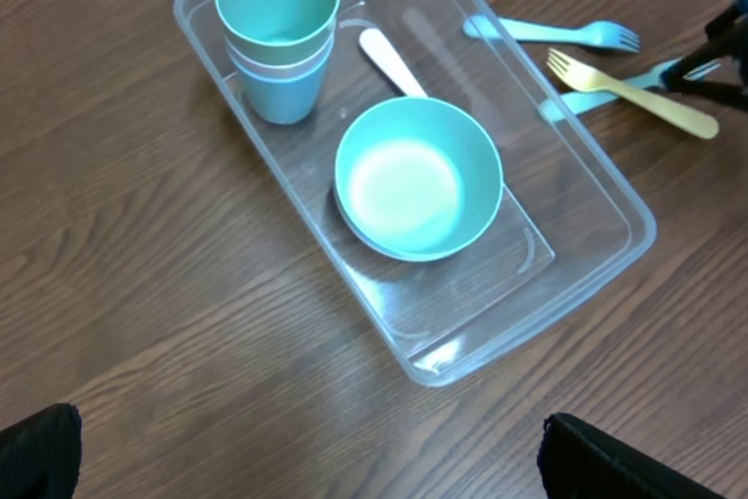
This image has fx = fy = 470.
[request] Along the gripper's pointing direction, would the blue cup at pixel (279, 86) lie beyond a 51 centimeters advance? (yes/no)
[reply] No.
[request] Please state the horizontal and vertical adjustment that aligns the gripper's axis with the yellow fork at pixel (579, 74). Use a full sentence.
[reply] Depth aside, aligning with the yellow fork at pixel (579, 74) needs a move of 23.0 centimeters to the right and 4.1 centimeters up.
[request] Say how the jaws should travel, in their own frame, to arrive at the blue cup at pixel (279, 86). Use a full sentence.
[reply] The fingertips will meet the blue cup at pixel (279, 86) after a gripper-frame move of 2.3 centimeters to the left, 3.9 centimeters up and 27.5 centimeters forward.
